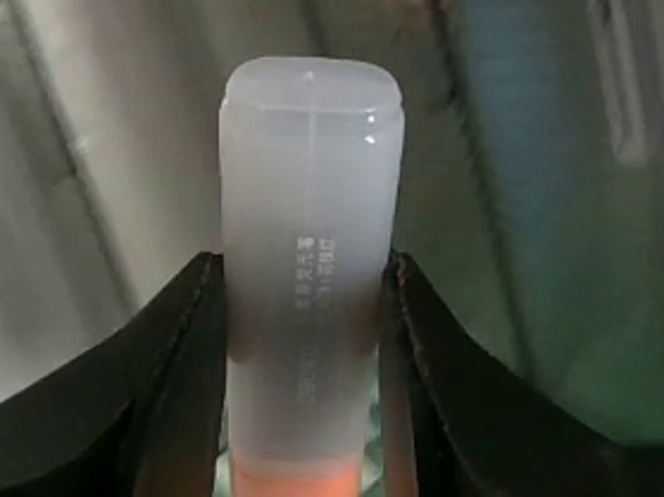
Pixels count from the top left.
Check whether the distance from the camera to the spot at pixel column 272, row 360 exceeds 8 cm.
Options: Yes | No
Yes
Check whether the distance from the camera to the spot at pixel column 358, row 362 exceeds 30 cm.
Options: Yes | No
No
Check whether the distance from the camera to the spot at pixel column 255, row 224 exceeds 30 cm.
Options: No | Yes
No
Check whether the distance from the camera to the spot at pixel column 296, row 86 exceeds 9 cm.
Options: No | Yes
Yes
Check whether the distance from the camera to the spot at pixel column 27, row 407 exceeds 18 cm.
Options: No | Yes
No
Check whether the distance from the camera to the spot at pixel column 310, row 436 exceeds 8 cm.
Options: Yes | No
Yes
